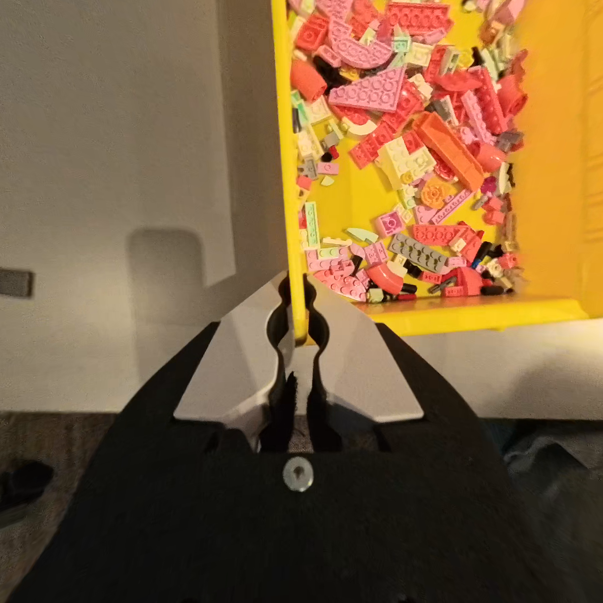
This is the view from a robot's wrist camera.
If I'm looking through this camera, how far away is the yellow bin at (424, 316) (centimetres)? Format: JSON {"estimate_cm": 15.9}
depth of the grey plate at (417, 252)
(in centimetres) Format: JSON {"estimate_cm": 19.9}
What is the depth value of the spot at pixel (238, 273) (centimetres)? Format: JSON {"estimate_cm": 19.3}
